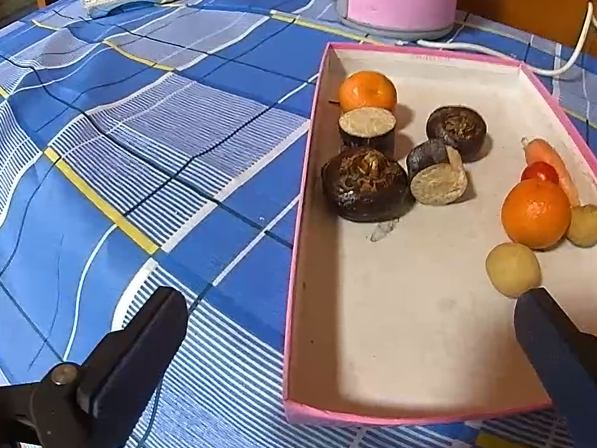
[request] How wide do my fingers need to spread to hold the larger dark fruit at (365,185) (cm)? Digits only.
[reply] 4.7
[request] Which lies at the greater depth: the pink-rimmed shallow box or the larger dark fruit at (365,185)?
[reply] larger dark fruit
[request] How far from the larger dark fruit at (365,185) is the pink-rimmed shallow box at (397,326) (cm)? Digits only.
[reply] 7.5
